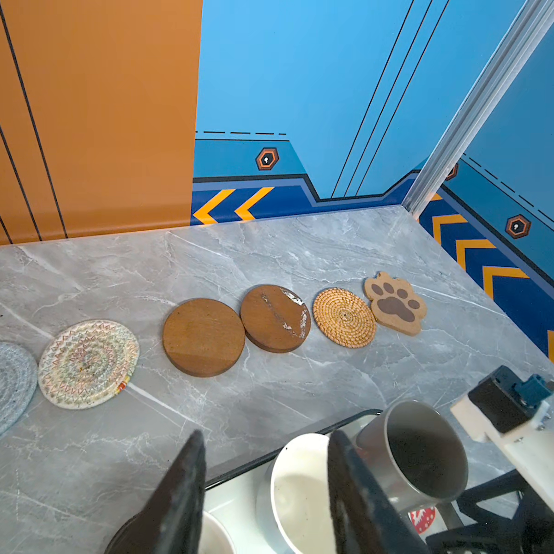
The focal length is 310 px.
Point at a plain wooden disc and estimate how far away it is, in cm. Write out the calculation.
Pixel: (203, 331)
Edges: (162, 337), (244, 337)
Size in pixels = 244 − 162 = 82 px
Actual size ≈ 10.8 cm
Distance = focal length × actual size ÷ size in pixels = 310 × 10.8 ÷ 82 = 40.8 cm
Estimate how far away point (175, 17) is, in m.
0.367
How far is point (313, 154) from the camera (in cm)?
60.0
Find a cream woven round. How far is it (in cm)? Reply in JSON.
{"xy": [345, 318], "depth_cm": 50.5}
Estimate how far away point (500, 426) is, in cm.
21.6
